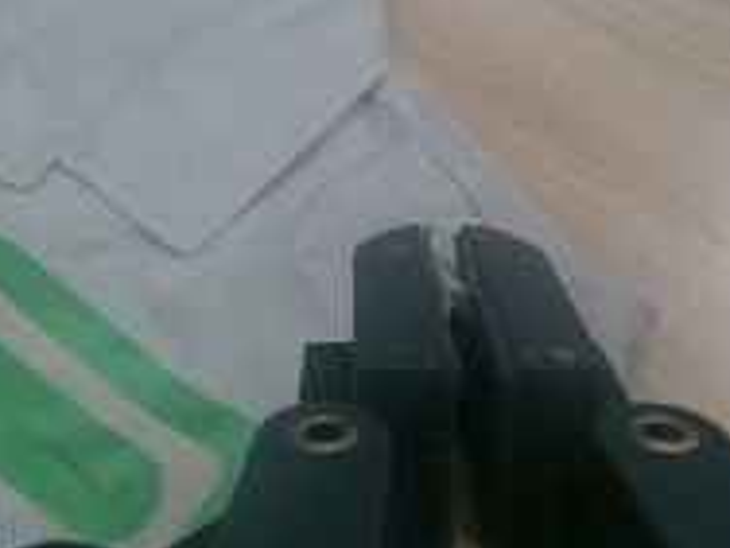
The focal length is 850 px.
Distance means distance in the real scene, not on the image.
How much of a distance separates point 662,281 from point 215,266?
0.365 feet

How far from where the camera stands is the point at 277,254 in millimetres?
197

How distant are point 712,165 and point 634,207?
3.2cm

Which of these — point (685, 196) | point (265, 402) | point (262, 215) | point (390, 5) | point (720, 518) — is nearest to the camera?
point (720, 518)

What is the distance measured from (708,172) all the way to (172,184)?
148 mm

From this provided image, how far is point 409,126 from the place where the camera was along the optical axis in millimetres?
224

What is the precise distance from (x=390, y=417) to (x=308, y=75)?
0.525 ft

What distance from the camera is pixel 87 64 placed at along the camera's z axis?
22.4 centimetres

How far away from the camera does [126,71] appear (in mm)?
218

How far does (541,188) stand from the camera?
22.7 cm

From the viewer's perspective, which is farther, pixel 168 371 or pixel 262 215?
pixel 262 215

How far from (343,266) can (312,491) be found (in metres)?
0.13

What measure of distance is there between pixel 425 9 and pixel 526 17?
3.3 centimetres

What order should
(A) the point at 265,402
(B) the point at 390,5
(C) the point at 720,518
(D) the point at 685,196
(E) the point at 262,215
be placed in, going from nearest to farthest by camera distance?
(C) the point at 720,518, (A) the point at 265,402, (E) the point at 262,215, (D) the point at 685,196, (B) the point at 390,5

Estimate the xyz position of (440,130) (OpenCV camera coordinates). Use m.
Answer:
(0.020, -0.039, 0.225)

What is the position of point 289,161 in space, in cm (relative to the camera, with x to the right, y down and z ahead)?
(-1.9, -2.9, 21.3)

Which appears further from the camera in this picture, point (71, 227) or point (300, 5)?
point (300, 5)

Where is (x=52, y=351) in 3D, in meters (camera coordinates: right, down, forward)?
(-0.065, 0.016, 0.177)

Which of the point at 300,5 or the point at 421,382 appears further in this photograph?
the point at 300,5

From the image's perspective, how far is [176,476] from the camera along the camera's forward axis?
0.548 feet

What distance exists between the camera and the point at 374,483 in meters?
0.07

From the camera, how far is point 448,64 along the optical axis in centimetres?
25.2

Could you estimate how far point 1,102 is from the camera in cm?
20.9
